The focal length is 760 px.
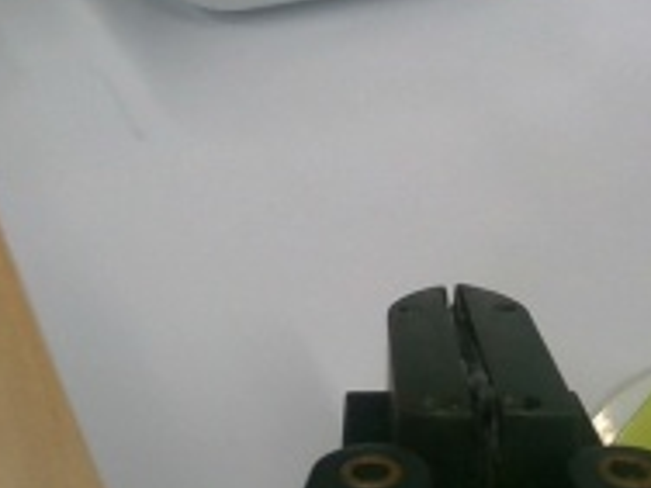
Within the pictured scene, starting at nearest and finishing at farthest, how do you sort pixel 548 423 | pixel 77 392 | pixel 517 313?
1. pixel 548 423
2. pixel 517 313
3. pixel 77 392

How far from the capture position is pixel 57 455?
18.0 cm

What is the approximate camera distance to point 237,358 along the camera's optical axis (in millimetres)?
177

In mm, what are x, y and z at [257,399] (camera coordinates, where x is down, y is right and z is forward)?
(36, -15, 171)

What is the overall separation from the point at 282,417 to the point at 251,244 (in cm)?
4.7

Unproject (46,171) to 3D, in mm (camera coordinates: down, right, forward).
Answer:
(-19, -76, 216)

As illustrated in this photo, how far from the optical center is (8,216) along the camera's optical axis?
0.210 meters

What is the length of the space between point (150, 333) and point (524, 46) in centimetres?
12.6

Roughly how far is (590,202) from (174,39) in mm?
131

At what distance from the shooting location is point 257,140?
20.9 cm

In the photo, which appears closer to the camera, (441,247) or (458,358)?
(458,358)

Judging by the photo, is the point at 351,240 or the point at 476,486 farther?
the point at 351,240

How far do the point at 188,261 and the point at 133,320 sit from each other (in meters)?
0.020

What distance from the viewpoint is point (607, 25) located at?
0.685 feet

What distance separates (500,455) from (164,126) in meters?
0.164

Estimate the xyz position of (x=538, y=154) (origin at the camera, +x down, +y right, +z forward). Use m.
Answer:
(-0.023, 0.055, 0.191)

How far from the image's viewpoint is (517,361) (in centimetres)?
8.7

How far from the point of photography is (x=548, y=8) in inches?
8.48

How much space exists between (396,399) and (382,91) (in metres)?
0.142

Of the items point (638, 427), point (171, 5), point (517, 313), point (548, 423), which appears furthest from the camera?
point (171, 5)

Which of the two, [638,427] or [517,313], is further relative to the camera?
[638,427]

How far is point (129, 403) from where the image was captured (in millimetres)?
176

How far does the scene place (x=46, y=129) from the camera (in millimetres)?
224
